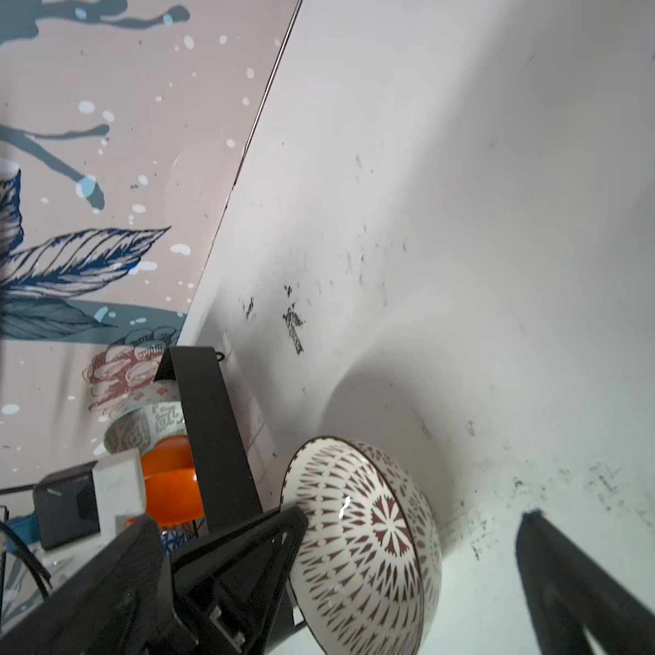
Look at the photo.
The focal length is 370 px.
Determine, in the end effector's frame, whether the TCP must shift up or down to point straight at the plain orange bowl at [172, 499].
down
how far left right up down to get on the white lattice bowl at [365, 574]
right: 1.8cm; down: 15.4cm
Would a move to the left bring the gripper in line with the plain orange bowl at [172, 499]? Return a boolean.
true
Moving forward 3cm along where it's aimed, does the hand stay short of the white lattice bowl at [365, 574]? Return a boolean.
true
